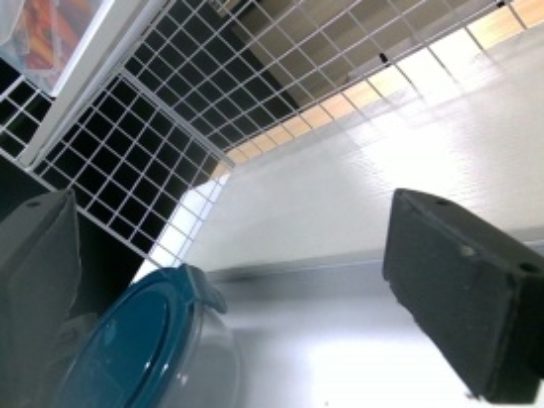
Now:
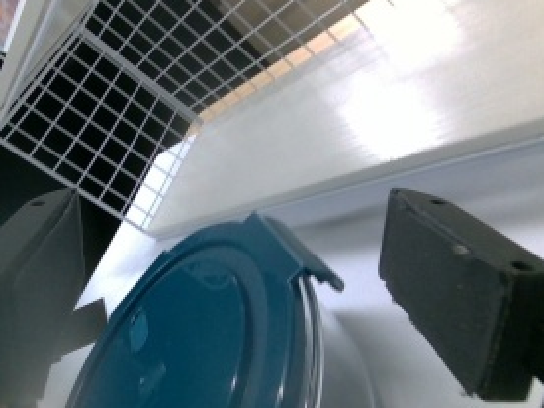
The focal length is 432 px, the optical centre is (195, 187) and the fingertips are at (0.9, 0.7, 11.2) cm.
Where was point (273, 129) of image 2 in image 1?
[313, 183]
